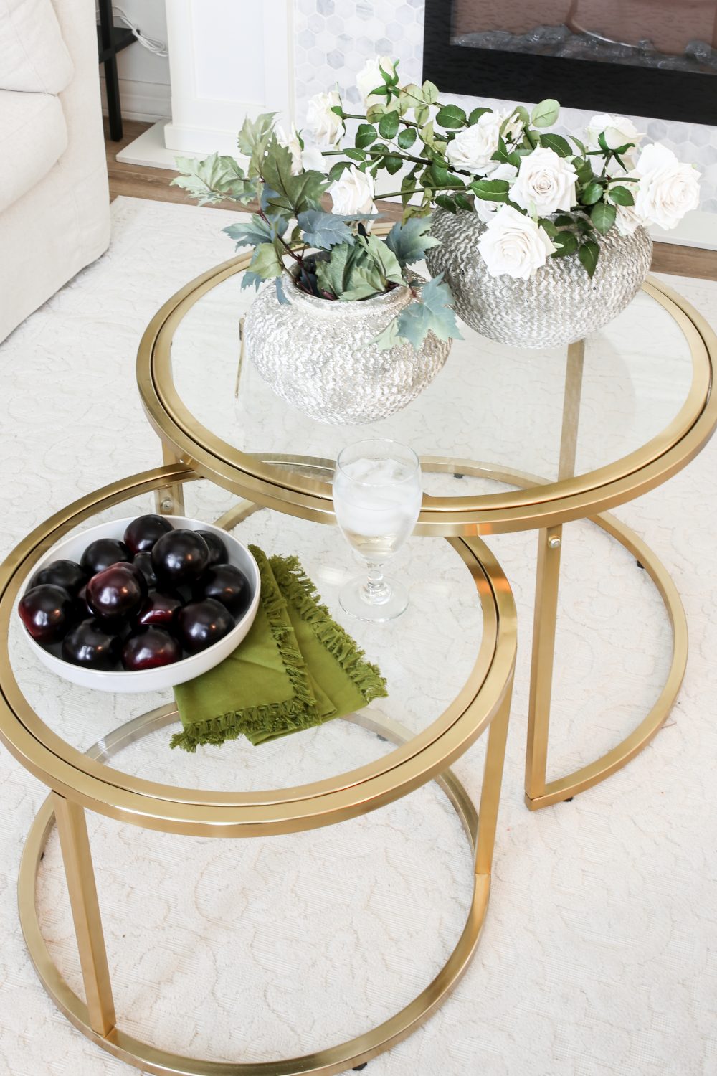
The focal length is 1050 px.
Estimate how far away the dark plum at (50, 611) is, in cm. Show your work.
Edges: (46, 584), (46, 645)
Physical span ≈ 5.7 cm
Span in pixels = 645 − 584 = 61 px
Distance from the camera = focal length × physical span / span in pixels = 1050 × 5.7 / 61 = 98.1 cm
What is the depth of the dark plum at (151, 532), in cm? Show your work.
Edges: (129, 551), (165, 517)
Physical span ≈ 5.1 cm
Span in pixels = √((165 − 129)² + (551 − 517)²) = 50 px
Distance from the camera = focal length × physical span / span in pixels = 1050 × 5.1 / 50 = 107.1 cm
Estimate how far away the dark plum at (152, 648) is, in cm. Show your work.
Edges: (122, 649), (182, 650)
Physical span ≈ 5.5 cm
Span in pixels = √((182 − 122)² + (650 − 649)²) = 60 px
Distance from the camera = focal length × physical span / span in pixels = 1050 × 5.5 / 60 = 96.2 cm
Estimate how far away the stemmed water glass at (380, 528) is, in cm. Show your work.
Edges: (376, 440), (376, 622)
Physical span ≈ 18.1 cm
Span in pixels = 622 − 440 = 182 px
Distance from the camera = focal length × physical span / span in pixels = 1050 × 18.1 / 182 = 104.4 cm
